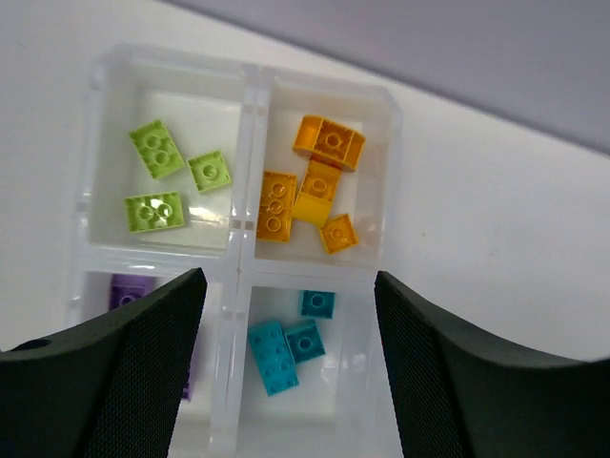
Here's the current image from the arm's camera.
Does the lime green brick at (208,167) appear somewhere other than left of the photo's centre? No.
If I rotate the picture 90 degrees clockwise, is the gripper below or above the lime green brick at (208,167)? Below.
